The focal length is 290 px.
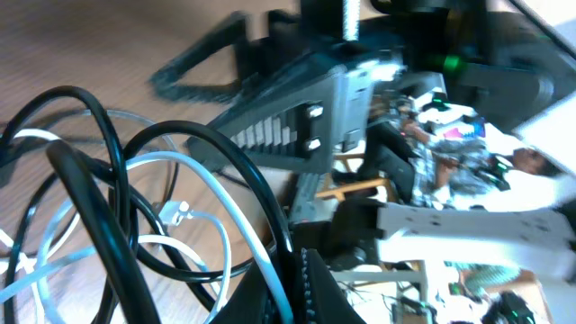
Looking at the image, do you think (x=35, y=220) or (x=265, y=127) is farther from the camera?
(x=35, y=220)

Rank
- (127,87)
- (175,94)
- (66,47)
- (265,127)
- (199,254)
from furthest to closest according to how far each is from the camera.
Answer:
(199,254) → (127,87) → (66,47) → (175,94) → (265,127)

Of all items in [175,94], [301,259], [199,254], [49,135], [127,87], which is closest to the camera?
[301,259]

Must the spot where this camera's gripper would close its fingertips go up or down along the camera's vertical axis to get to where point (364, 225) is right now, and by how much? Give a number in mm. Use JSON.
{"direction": "down", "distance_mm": 46}

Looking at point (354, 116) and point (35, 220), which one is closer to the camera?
point (354, 116)

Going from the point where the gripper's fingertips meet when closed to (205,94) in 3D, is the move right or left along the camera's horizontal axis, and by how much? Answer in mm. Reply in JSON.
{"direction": "left", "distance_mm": 61}

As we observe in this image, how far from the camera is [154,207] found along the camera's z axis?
0.998 feet

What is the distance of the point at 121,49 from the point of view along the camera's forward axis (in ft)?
1.003

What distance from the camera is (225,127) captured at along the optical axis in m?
0.136

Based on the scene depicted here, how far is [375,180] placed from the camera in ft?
6.280

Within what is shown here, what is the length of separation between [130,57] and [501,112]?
0.348 m

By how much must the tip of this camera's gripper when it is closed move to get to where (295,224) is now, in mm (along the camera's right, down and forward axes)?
(9, 64, 364)

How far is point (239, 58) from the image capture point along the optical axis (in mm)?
206

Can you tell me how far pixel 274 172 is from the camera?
0.513m

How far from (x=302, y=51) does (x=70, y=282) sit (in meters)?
0.247

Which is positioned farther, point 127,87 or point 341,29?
point 127,87

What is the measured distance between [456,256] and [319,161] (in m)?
0.281

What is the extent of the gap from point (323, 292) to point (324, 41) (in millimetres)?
132

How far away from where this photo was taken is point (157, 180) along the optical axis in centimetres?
31.1

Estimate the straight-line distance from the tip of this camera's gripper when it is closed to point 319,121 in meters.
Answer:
0.076

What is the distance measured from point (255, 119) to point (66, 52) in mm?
233

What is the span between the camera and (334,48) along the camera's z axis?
0.151 meters

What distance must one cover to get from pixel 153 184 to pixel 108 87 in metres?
0.106

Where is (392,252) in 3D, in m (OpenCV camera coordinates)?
(0.126, 0.110, 0.358)

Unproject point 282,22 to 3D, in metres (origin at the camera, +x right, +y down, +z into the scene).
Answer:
(-0.005, -0.087, 0.182)

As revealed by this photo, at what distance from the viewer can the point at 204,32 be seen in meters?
0.425

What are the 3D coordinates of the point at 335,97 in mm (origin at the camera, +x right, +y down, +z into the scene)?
(21, -31, 138)
